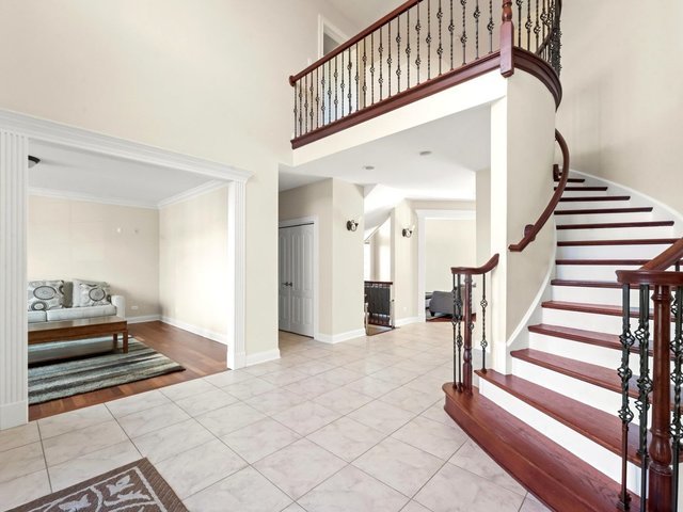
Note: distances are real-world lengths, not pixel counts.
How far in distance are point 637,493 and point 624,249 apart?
239 cm

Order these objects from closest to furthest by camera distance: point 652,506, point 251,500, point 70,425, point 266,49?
point 652,506, point 251,500, point 70,425, point 266,49

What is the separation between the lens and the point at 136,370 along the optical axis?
388 centimetres

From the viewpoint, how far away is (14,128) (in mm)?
2613

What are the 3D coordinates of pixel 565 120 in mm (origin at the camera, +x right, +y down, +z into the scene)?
(3546, -2158, 5148)

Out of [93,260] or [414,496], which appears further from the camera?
[93,260]

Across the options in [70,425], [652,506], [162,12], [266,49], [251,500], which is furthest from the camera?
[266,49]

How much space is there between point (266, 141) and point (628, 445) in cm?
442

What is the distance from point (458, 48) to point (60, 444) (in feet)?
27.2

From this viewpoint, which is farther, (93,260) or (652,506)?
(93,260)

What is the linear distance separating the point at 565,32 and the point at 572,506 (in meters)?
6.40

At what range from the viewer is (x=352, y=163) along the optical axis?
176 inches

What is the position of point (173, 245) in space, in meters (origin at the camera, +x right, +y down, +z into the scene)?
(-3.44, -0.21, 6.65)

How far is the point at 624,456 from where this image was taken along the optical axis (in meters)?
1.44

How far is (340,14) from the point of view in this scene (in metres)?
5.82

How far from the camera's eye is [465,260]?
9.84 meters

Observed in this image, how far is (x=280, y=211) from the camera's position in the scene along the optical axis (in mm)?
6254

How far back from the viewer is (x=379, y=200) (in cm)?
633

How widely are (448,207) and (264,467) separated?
6.41 metres

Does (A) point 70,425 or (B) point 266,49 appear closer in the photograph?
(A) point 70,425

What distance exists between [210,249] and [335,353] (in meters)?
2.68

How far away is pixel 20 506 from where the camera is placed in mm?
1743

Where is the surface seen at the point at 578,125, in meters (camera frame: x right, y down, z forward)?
(3.60, -1.98, 4.93)
